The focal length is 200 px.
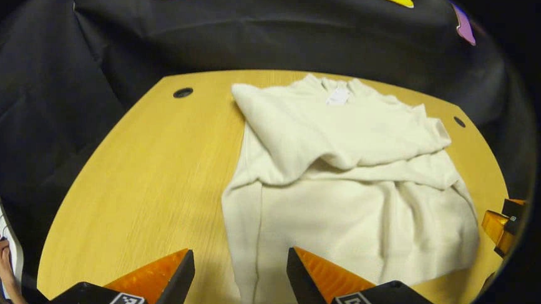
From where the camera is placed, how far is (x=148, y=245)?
0.613 ft

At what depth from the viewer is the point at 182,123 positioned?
0.37 metres

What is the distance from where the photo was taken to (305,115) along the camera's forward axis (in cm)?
35.6

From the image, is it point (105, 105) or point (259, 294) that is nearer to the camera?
point (259, 294)

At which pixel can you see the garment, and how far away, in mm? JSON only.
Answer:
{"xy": [346, 193], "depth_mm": 242}

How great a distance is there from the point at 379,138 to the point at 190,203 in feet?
1.06

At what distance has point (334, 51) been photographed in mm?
512

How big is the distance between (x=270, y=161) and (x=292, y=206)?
0.259 ft

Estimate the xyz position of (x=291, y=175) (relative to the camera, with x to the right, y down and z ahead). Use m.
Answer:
(0.026, 0.033, 0.250)

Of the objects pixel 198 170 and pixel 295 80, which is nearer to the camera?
pixel 198 170

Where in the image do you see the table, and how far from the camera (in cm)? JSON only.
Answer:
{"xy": [146, 180], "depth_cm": 26.2}

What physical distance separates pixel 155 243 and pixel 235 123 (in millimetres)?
262

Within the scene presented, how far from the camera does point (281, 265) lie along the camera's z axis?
0.18 m

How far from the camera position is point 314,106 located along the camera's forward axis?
1.259ft

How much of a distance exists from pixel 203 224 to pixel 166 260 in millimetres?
113

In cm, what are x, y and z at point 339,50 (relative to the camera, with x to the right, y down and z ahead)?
(21.7, -35.0, 50.7)

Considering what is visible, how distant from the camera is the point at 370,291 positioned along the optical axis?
6.5 cm

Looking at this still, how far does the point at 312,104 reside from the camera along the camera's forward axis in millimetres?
389

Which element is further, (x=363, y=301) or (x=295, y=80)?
(x=295, y=80)
